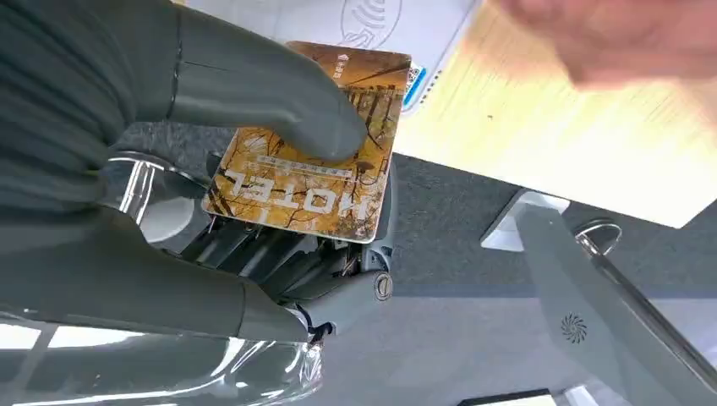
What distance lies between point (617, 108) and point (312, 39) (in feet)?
0.802

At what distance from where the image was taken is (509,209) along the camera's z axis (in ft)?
4.687

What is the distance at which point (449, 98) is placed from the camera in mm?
236

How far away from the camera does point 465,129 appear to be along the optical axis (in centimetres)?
25.6

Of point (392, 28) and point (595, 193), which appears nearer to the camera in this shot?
point (392, 28)

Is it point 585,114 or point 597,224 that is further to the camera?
point 597,224

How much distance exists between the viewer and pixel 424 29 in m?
0.175

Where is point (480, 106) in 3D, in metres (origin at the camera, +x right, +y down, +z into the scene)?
(0.082, -0.067, 0.245)

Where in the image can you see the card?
[292,188]

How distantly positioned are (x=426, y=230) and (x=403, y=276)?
272 mm

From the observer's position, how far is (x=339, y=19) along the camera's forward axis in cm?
16.1

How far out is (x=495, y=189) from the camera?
1.393m

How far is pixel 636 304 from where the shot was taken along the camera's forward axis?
1.484m

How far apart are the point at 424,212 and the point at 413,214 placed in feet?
0.146

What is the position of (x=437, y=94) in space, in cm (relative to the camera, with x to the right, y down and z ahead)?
(5.0, -7.1, 23.2)

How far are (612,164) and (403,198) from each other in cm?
99.9

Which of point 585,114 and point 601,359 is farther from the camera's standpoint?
point 601,359

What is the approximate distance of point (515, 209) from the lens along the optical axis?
4.677 ft
